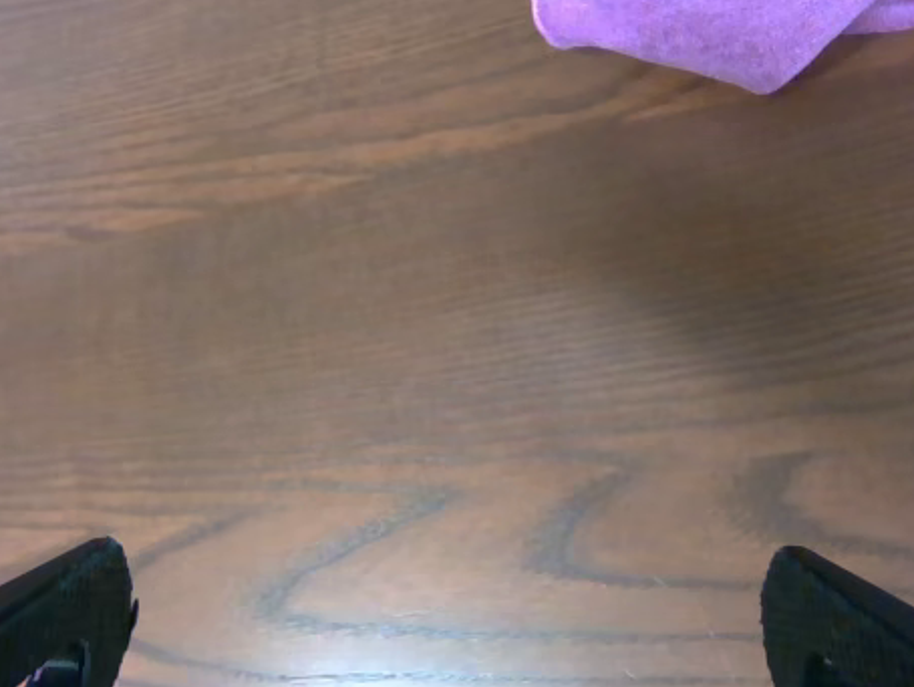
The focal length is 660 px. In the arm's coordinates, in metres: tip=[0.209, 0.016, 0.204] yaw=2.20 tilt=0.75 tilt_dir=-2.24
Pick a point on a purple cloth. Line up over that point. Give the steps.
Purple cloth: pixel (741, 37)
Going straight down, the gripper lands at: (556, 562)
Offset right in the image ≈ 0.096 m
Offset up in the image ≈ 0.226 m
Image right, in the arm's axes = (cos(yaw), sin(yaw)) = (cos(2.20), sin(2.20)) = (-0.589, 0.808)
Image up, in the arm's axes = (-sin(yaw), cos(yaw)) = (-0.808, -0.589)
Move = offset right × image right + offset up × image up = 0.096 × (-0.589, 0.808) + 0.226 × (-0.808, -0.589) = (-0.239, -0.056) m
New position = tip + move = (0.209, 0.016) + (-0.239, -0.056) = (-0.030, -0.040) m
Distance to move = √((-0.239)² + (-0.056)²) = 0.245 m
Lined up already (within 0.02 m)? 0.245 ≥ 0.02, so no
